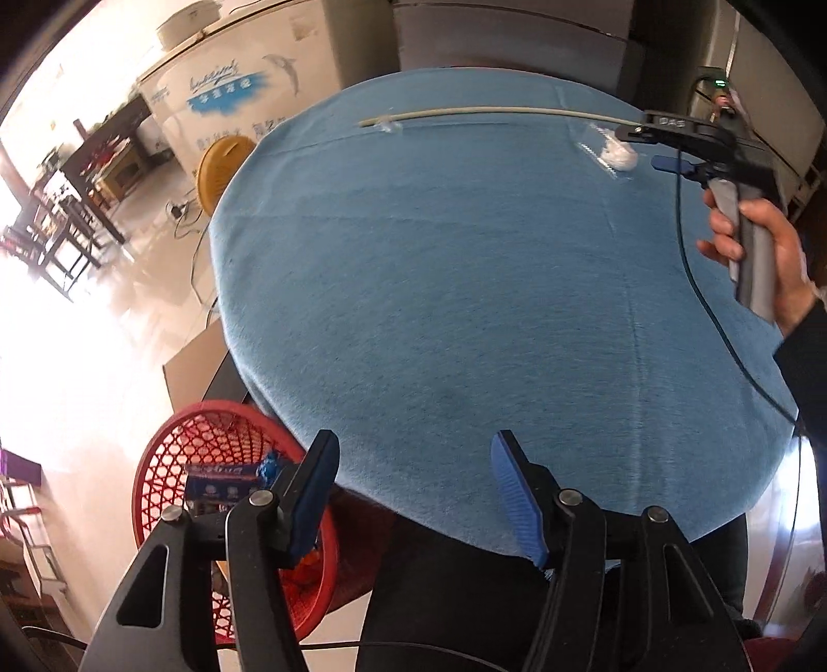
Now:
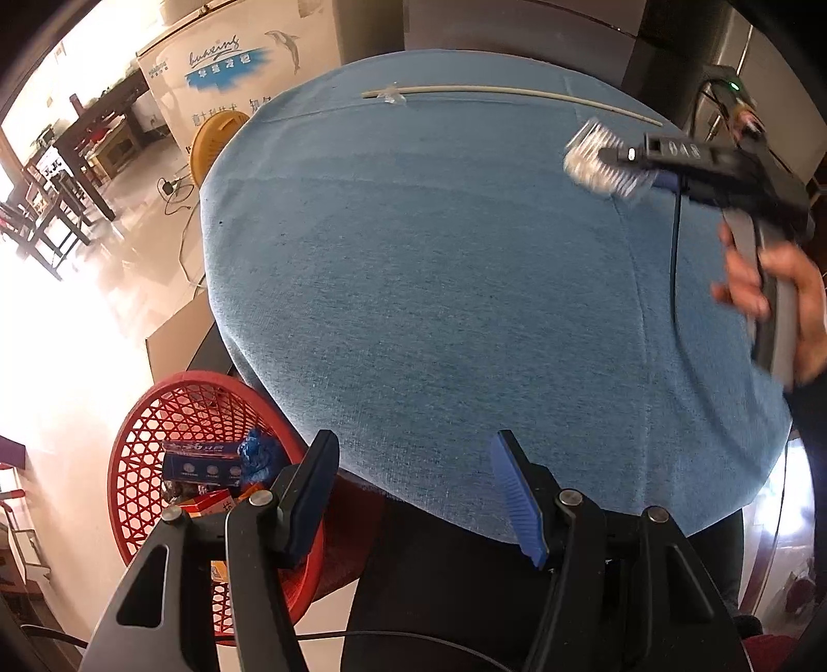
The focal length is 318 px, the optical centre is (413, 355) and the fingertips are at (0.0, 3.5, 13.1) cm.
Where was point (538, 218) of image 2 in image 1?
[528, 244]
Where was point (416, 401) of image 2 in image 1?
[417, 429]
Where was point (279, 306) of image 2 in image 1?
[289, 344]
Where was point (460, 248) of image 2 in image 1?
[454, 281]
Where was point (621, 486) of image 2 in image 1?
[613, 501]
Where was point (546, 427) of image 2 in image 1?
[538, 449]
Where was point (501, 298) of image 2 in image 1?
[494, 328]
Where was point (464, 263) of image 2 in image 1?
[458, 296]
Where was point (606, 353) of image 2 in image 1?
[596, 376]
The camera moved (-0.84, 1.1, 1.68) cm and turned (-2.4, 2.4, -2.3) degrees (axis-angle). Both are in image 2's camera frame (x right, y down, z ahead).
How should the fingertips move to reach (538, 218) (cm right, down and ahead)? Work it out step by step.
Same point in image 1: (528, 244)
Lens distortion: too large to triangulate
Depth by eye: about 21.5 cm
Right of the camera: about 9.6 cm
Down from the camera: about -10.6 cm
From the fingertips = (right, down, depth) - fingertips = (9.6, -10.6, 21.5) - (0.0, 3.5, 13.1) = (9.6, -14.1, 8.4) cm
Between the fingers? no
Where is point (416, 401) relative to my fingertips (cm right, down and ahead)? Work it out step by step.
Same point in image 1: (417, 429)
Lens distortion: small
With the camera's turn undone = (417, 429) rotated by (2.4, -2.4, 2.3) degrees = (401, 415)
Parallax in x = 401 - 416 = -15 px
Pixels from centre = 401 - 413 = -12 px
Depth = (focal length * move right - pixels from centre * move ahead) / parallax = (318 * (-0.84) - (-12) * 1.68) / (-15) = (-267.12 - (-20.16)) / (-15) = -246.96 / (-15) = 16.5 cm
Right of the camera = (x - centre x) * depth / focal length = (416 - 413) * 16.5 / 318 = 0.2 cm
Down from the camera = (y - centre y) * depth / focal length = (401 - 355) * 16.5 / 318 = 2.4 cm
From the fingertips = (right, down, depth) - fingertips = (0.2, 2.4, 16.5) - (0.0, 3.5, 13.1) = (0.2, -1.1, 3.4) cm
Between the fingers? no
